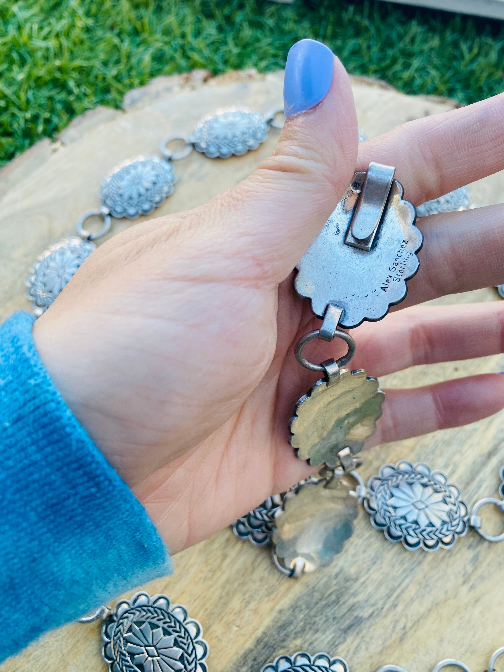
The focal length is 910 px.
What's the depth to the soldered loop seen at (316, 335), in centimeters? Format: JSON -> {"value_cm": 23.5}
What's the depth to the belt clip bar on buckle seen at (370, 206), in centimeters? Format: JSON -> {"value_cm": 23.3}
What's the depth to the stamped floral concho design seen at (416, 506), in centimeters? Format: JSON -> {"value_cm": 27.4}
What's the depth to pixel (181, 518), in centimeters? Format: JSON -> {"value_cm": 24.8}
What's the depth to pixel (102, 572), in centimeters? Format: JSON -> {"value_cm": 22.4}
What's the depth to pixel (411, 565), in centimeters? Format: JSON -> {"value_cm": 26.9}
